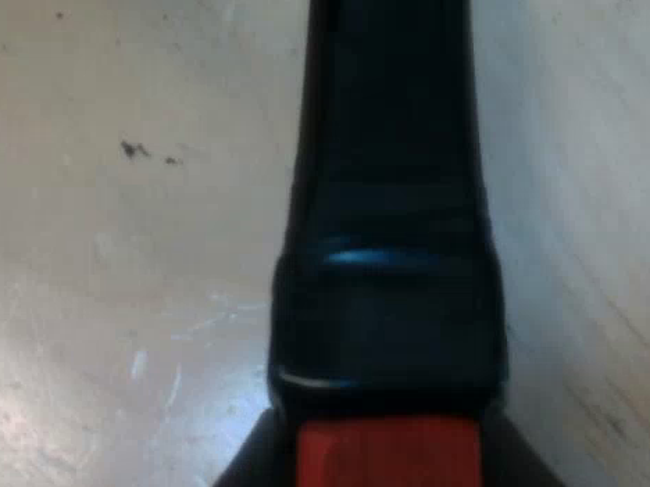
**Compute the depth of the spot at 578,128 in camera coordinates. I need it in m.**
0.150 m

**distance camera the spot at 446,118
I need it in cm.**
10.6 cm

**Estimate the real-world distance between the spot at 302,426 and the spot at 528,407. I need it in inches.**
2.3 in

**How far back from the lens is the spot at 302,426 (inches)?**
3.7 in

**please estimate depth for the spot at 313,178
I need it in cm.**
10.3 cm

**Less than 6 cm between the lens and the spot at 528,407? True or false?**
false

